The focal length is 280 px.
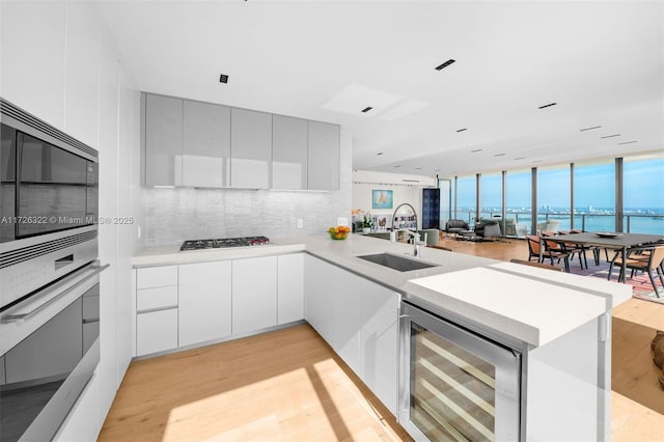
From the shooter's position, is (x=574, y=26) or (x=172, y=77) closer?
(x=574, y=26)

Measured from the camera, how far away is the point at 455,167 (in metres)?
9.07

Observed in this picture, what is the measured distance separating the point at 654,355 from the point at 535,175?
831 centimetres

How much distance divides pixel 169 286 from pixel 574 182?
34.3 feet

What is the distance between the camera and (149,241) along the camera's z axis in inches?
107

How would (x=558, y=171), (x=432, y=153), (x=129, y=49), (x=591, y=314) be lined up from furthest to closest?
(x=558, y=171) → (x=432, y=153) → (x=129, y=49) → (x=591, y=314)

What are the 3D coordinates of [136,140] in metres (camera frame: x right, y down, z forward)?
(-1.67, -0.69, 2.35)

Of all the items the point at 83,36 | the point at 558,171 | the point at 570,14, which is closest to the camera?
the point at 83,36

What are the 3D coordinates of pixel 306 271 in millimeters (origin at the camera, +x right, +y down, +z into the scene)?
(-256, 507, 2779)

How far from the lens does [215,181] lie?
2783mm

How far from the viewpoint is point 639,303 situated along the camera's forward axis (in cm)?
367

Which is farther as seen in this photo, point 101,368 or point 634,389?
point 634,389

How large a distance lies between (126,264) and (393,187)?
10.1 metres

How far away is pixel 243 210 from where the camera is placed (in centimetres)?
319

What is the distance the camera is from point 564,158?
7.21 m

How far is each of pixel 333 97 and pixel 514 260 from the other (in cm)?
224

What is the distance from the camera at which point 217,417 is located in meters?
1.69

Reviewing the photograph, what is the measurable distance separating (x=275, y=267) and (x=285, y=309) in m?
0.46

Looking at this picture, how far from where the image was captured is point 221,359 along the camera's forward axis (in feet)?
7.57

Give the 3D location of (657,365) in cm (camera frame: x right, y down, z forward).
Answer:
(267, 119, 227)

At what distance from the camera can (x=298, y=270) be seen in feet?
9.22

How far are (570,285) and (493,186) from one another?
35.4 ft

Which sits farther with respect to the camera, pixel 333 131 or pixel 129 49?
pixel 333 131
